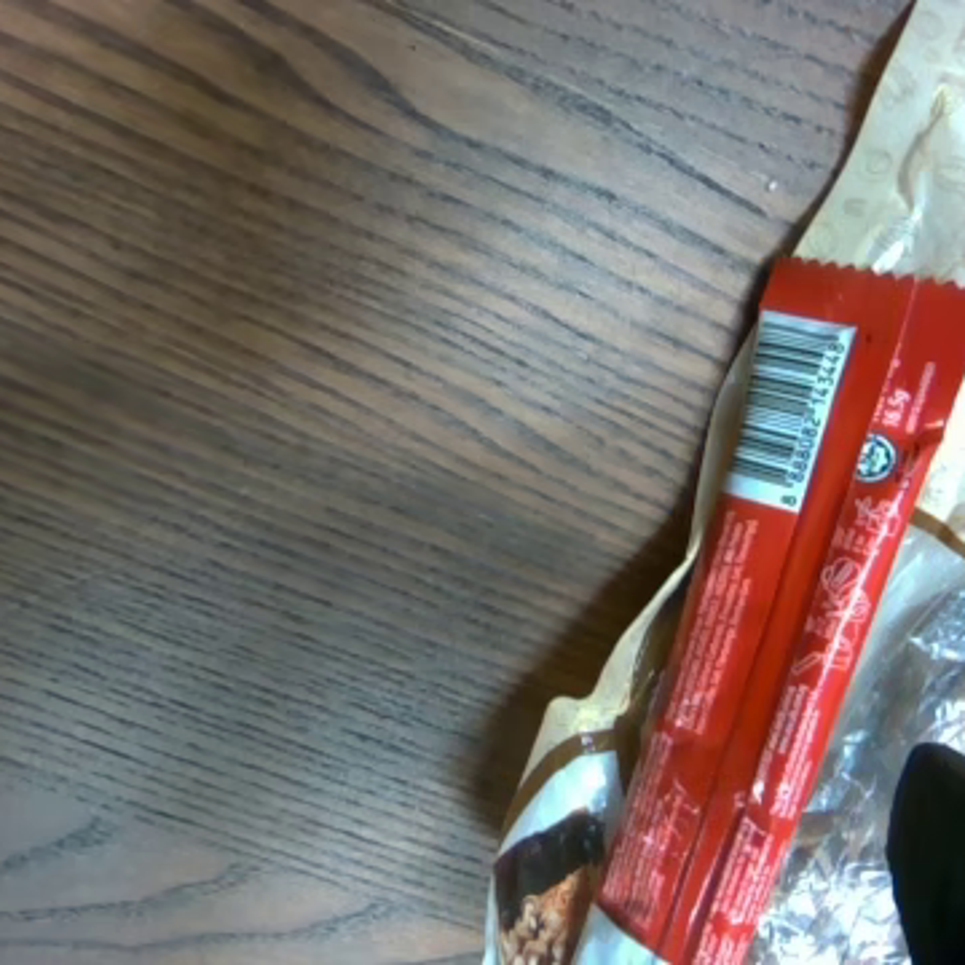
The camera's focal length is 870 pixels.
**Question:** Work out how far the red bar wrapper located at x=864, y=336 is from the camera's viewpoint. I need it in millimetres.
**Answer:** 144

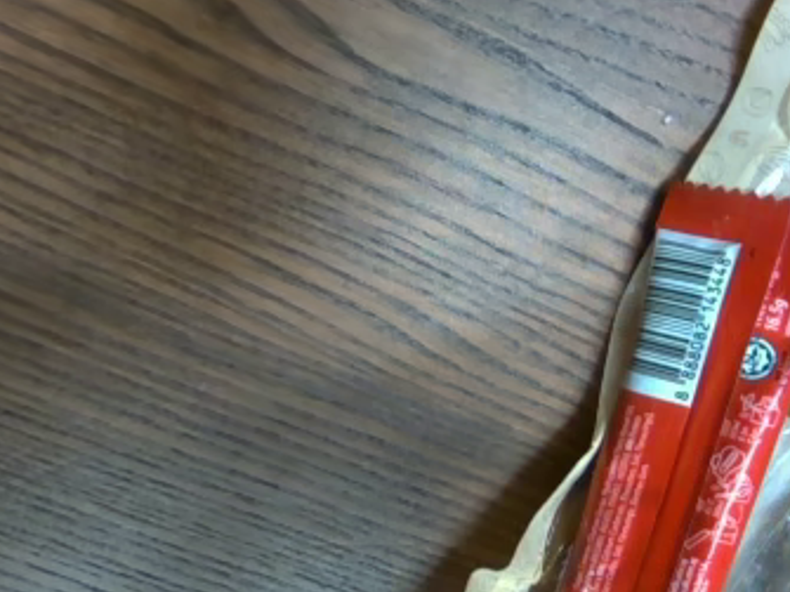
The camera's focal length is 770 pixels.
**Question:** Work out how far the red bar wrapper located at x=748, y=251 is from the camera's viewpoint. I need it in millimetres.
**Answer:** 144

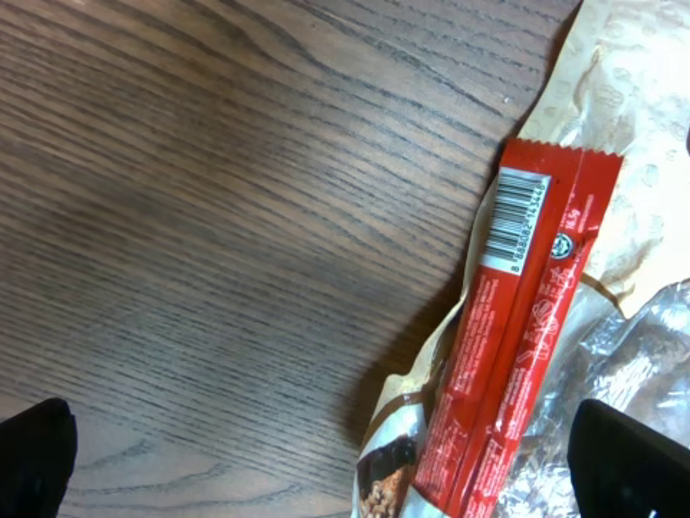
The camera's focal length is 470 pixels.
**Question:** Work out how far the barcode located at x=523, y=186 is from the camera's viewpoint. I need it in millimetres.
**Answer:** 148

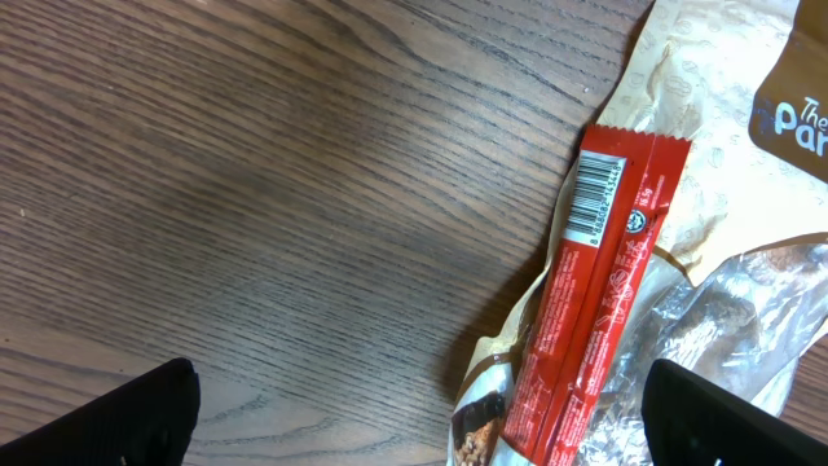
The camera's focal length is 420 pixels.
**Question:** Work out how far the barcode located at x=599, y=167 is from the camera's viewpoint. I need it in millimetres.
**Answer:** 148

